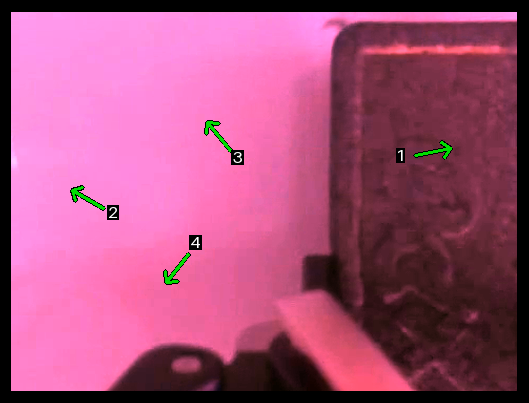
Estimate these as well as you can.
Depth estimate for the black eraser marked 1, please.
It's 15.5 centimeters away.
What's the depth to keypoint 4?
Depth: 20.7 centimeters.
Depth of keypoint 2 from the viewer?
Somewhere near 20.9 centimeters.
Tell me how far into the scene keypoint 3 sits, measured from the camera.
Maybe 20.7 centimeters.
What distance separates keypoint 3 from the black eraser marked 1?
Roughly 7.5 centimeters in a straight line.
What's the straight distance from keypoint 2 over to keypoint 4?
Roughly 3.5 centimeters.
